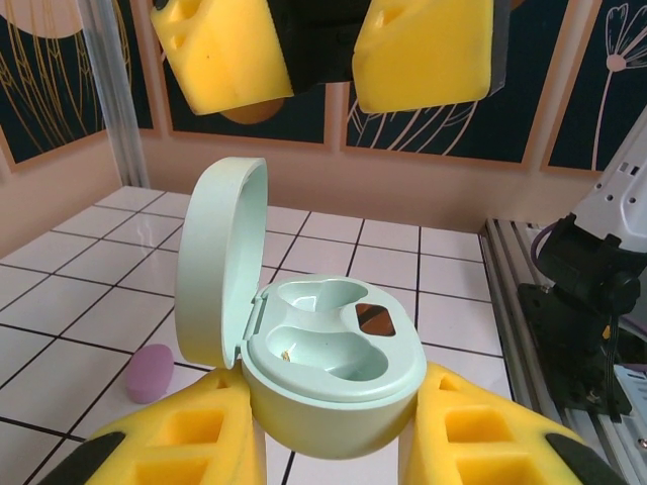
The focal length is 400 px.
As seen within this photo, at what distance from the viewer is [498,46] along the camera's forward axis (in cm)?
10.3

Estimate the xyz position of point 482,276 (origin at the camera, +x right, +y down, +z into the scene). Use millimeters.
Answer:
(237, 46, 585)

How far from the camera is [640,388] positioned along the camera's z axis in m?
0.418

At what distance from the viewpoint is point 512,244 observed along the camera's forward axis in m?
0.668

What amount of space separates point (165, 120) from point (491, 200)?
25.40 inches

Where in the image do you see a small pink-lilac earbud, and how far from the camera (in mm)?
(150, 372), 388 mm

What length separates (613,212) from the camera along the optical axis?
0.369m

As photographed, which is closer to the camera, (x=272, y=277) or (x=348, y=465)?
(x=348, y=465)

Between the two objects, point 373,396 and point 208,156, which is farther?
point 208,156

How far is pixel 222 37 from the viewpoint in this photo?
0.402 feet

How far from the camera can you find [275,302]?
99 millimetres

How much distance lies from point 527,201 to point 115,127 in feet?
2.610

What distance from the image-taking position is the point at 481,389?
0.076m

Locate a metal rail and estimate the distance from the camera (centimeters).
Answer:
(502,293), 55.1 centimeters

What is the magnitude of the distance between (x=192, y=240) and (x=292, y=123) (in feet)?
2.332

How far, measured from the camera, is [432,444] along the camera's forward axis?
61mm

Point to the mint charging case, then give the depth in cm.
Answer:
(334, 354), 8.8 cm

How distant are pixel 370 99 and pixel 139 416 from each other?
8.1 cm

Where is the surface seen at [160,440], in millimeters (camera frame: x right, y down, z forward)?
(-26, 31, 64)

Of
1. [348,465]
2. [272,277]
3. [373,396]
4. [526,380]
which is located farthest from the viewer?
[272,277]
